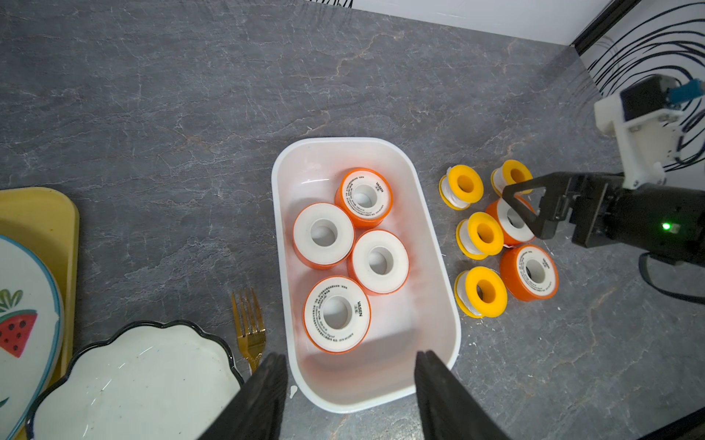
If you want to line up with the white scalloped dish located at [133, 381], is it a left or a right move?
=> left
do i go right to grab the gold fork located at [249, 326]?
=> no
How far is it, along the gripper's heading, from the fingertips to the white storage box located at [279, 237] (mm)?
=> approximately 135 millimetres
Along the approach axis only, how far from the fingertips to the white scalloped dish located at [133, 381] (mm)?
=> approximately 69 millimetres
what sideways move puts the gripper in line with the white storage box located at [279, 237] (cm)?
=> left by 6 centimetres
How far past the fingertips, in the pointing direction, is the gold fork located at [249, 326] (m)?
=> approximately 0.12 metres
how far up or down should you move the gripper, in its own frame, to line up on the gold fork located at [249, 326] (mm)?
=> down by 116 millimetres
